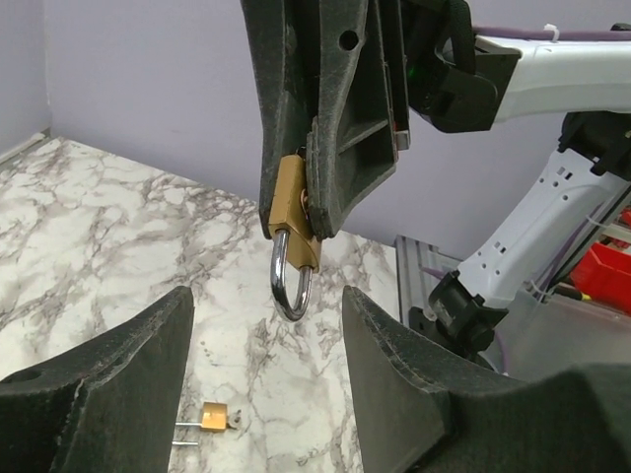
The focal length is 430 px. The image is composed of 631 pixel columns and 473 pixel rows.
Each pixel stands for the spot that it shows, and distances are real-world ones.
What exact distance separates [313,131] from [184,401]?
15.71 inches

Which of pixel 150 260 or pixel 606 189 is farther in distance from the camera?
pixel 150 260

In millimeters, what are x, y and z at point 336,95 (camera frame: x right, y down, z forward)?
(8, -55, 167)

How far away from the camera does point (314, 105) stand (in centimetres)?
19.3

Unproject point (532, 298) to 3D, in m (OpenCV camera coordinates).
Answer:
(0.426, 0.122, 0.864)

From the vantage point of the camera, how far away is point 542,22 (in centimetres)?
66.0

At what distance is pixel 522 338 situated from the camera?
0.751 m

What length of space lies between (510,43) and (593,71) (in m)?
0.083

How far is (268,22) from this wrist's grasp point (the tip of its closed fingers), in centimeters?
11.9

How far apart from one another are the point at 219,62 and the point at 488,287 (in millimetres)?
564

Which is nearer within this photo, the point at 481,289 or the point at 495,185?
the point at 481,289

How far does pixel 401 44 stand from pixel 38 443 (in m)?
0.207

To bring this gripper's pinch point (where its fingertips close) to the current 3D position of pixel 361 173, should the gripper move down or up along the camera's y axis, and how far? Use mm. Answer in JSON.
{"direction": "up", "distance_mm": 50}

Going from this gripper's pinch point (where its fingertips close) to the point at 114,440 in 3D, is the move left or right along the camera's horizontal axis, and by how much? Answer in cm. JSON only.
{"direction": "left", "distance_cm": 2.0}

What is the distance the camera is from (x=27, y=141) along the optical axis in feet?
2.511

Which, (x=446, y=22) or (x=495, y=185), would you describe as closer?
(x=446, y=22)

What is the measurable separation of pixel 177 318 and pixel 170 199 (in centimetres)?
67.9

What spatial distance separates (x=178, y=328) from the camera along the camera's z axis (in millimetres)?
124

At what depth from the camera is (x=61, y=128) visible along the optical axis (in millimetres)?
841

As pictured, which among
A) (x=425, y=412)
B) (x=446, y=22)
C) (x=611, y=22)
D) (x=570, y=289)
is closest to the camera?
(x=425, y=412)

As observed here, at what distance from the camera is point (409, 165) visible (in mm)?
803

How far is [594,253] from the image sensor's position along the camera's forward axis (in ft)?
3.042

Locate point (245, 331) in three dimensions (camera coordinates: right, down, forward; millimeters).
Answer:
(-96, 129, 571)

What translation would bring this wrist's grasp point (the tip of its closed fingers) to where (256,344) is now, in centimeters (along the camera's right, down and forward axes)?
(-6.1, 12.2, 41.1)

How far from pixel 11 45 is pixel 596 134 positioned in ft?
2.767

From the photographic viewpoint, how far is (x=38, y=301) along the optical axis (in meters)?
0.501

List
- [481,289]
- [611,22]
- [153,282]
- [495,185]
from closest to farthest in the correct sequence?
[481,289], [153,282], [611,22], [495,185]
